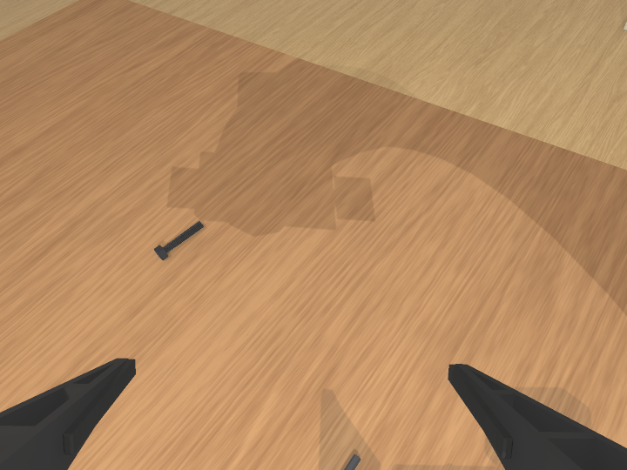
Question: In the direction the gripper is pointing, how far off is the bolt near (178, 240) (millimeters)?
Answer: 290 mm.

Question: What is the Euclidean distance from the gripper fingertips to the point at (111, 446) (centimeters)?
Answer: 25.6 cm.

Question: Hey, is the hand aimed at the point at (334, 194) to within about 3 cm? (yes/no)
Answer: No.

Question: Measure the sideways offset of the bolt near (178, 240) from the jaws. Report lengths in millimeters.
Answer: 112 mm to the left.

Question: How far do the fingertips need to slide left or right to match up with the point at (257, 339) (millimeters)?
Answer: 33 mm to the left.

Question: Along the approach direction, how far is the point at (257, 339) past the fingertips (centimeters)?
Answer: 21.5 cm.

